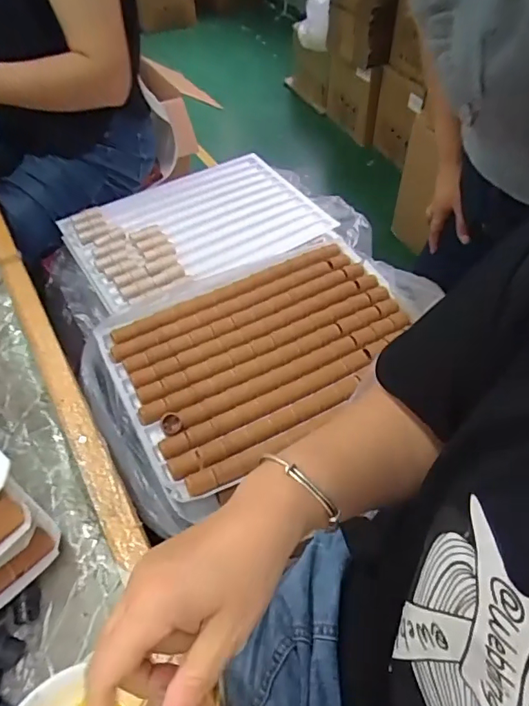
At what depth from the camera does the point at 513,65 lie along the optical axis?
360mm

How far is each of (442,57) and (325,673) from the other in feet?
1.704

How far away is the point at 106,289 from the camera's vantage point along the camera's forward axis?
855 millimetres

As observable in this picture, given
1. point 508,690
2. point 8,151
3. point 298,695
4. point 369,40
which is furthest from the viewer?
point 369,40

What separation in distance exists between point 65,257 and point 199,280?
32.2cm

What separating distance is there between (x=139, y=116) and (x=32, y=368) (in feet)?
2.198

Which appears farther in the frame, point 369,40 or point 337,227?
point 369,40

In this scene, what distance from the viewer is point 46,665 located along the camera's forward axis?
0.381m

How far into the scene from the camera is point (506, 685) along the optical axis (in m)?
0.220

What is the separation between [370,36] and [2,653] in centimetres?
218.4

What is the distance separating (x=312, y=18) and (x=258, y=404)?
7.234ft

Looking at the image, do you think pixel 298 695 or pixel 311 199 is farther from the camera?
pixel 311 199

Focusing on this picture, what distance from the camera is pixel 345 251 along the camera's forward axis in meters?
0.849

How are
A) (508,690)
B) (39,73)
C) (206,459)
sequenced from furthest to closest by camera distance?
(39,73) → (206,459) → (508,690)

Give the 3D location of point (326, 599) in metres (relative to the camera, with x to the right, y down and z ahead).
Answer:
(0.056, 0.221, 0.444)

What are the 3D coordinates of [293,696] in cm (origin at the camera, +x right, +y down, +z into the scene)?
(2.4, 29.0, 41.6)

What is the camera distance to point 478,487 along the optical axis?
22.6cm

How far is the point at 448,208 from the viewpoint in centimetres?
76.0

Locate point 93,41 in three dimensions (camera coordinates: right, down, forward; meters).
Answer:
(-0.285, -0.519, 0.823)

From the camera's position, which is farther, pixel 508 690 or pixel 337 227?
pixel 337 227

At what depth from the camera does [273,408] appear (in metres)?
0.659

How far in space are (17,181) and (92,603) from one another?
2.711ft

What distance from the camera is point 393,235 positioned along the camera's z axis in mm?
1884
